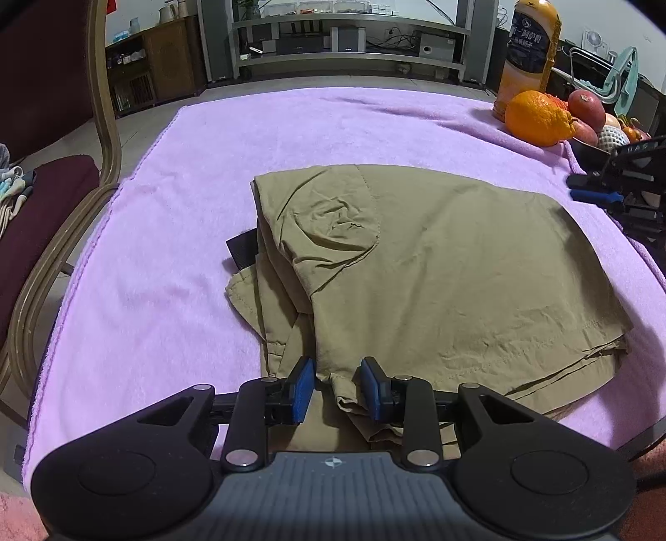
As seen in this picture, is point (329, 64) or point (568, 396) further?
point (329, 64)

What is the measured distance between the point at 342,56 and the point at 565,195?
6.905 ft

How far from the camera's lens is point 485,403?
88 mm

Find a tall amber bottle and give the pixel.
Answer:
(528, 50)

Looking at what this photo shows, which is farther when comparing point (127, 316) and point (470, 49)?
point (470, 49)

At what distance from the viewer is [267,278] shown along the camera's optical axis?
0.19 metres

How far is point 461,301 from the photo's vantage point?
0.547 feet

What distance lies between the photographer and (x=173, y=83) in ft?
5.33

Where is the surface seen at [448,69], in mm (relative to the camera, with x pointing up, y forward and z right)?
(1811, 1883, 912)

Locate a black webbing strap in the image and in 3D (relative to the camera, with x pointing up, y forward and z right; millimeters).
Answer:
(242,250), at (32, 219, -68)

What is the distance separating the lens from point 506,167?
12.78 inches

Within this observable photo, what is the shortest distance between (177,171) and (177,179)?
0.83 inches

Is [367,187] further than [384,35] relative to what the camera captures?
No

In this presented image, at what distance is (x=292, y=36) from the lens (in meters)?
1.66

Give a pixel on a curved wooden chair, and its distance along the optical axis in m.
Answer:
(103,124), 0.299 m

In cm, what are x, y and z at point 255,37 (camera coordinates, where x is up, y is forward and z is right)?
(188.8, 163.6, -58.8)

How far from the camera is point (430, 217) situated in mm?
194

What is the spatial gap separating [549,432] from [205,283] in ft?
0.71

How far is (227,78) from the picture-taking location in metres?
1.84

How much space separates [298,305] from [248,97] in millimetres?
495

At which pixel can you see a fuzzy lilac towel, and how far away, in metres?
(175,233), 0.243 metres
